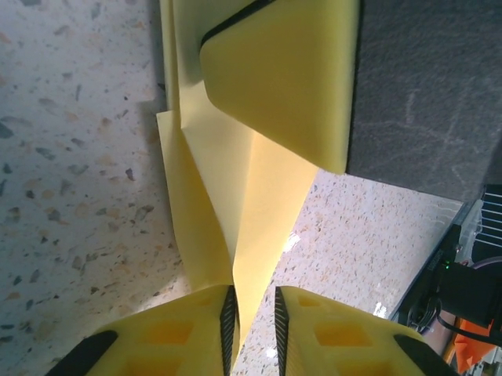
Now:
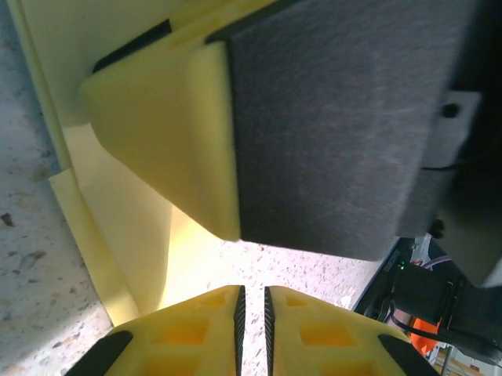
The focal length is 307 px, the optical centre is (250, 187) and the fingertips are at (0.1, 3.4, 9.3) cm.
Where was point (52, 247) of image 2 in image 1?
[158, 203]
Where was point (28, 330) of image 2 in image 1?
[138, 276]
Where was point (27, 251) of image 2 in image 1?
[141, 204]
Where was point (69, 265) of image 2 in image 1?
[167, 222]
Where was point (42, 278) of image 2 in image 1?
[150, 230]
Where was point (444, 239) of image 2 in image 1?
out of view
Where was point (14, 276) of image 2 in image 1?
[131, 225]
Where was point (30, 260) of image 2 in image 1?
[142, 213]
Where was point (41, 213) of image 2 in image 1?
[152, 171]
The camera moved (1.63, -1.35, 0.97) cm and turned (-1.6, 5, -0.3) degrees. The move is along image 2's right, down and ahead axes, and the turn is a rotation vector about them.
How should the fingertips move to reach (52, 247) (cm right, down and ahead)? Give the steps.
In image 1: (158, 203)
Lens distortion: small
Corrected for the turn = (158, 203) rotated by (1.6, -5, 0.3) degrees = (128, 194)
Shift in x = 128 - 52 = 76 px
Pixels from centre = 128 - 250 = -122 px
Depth = (focal length * move right - pixels from centre * move ahead) / shift = (307 * 1.63 - (-122) * 0.97) / 76 = (500.41 - (-118.34)) / 76 = 618.75 / 76 = 8.1 cm
Right of the camera = (x - centre x) * depth / focal length = (52 - 250) * 8.1 / 307 = -5.2 cm
Down from the camera = (y - centre y) * depth / focal length = (247 - 187) * 8.1 / 307 = 1.6 cm
Offset = (right, down, depth) - fingertips = (-5.2, 1.6, 8.1) - (0.1, 3.4, 9.3) = (-5.3, -1.8, -1.2) cm
Between the fingers? no
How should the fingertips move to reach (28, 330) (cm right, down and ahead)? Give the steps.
In image 1: (138, 276)
Lens distortion: small
Corrected for the turn = (138, 276) rotated by (1.6, -5, 0.3) degrees = (107, 269)
Shift in x = 107 - 28 = 79 px
Pixels from centre = 107 - 250 = -143 px
Depth = (focal length * move right - pixels from centre * move ahead) / shift = (307 * 1.63 - (-143) * 0.97) / 79 = (500.41 - (-138.71)) / 79 = 639.12 / 79 = 8.1 cm
Right of the camera ~ -6.0 cm
Down from the camera ~ 3.8 cm
Offset = (right, down, depth) - fingertips = (-6.0, 3.8, 8.1) - (0.1, 3.4, 9.3) = (-6.1, 0.4, -1.2) cm
Between the fingers? no
